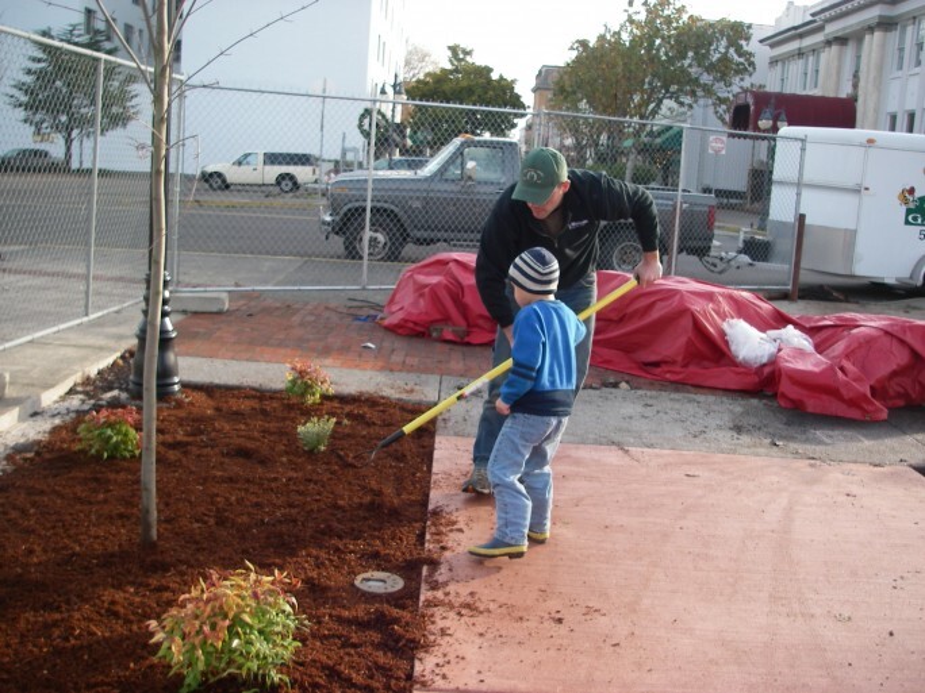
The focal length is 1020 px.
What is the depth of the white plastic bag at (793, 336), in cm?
843.0
